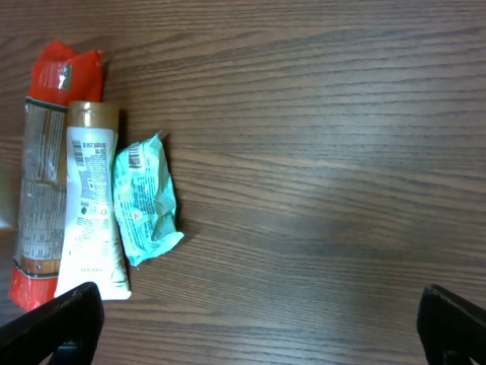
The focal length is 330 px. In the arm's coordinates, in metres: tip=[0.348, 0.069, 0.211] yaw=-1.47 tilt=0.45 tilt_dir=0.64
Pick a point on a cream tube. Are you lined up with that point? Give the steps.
Cream tube: pixel (91, 258)
Going straight down, the gripper lands at: (316, 206)
Offset right in the image ≈ -0.227 m
Offset up in the image ≈ -0.057 m
Image right, in the arm's axes = (cos(yaw), sin(yaw)) = (cos(-1.47), sin(-1.47)) = (0.101, -0.995)
Image up, in the arm's axes = (-sin(yaw), cos(yaw)) = (0.995, 0.101)
Move = offset right · image right + offset up · image up = -0.227 · (0.101, -0.995) + (-0.057) · (0.995, 0.101) = (-0.080, 0.220) m
Goal = tip + move = (0.348, 0.069) + (-0.080, 0.220) = (0.268, 0.289) m
Distance to move = √((-0.080)² + 0.220²) = 0.234 m
Lined up (within 0.02 m)? 0.234 ≥ 0.02, so no
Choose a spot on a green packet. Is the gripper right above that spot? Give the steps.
Green packet: pixel (143, 186)
Going straight down, the gripper lands at: (316, 206)
Offset right in the image ≈ -0.167 m
Offset up in the image ≈ 0.018 m
Image right, in the arm's axes = (cos(yaw), sin(yaw)) = (cos(-1.47), sin(-1.47)) = (0.101, -0.995)
Image up, in the arm's axes = (-sin(yaw), cos(yaw)) = (0.995, 0.101)
Move = offset right · image right + offset up · image up = -0.167 · (0.101, -0.995) + 0.018 · (0.995, 0.101) = (0.001, 0.168) m
Goal = tip + move = (0.348, 0.069) + (0.001, 0.168) = (0.349, 0.237) m
Distance to move = √(0.001² + 0.168²) = 0.168 m
Lined up (within 0.02 m)? 0.168 ≥ 0.02, so no
